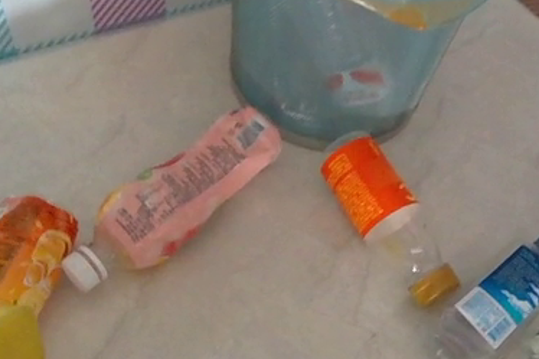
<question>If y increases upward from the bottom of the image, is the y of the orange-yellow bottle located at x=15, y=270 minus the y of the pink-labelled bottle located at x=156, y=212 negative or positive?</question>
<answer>negative</answer>
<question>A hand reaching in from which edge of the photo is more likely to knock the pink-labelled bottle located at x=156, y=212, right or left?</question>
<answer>left</answer>
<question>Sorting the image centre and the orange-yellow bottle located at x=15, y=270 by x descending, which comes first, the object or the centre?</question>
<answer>the centre</answer>
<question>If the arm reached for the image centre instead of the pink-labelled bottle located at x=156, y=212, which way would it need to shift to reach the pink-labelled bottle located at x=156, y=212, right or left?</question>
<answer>left</answer>
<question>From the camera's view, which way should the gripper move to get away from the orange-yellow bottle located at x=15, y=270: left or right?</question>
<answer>right</answer>
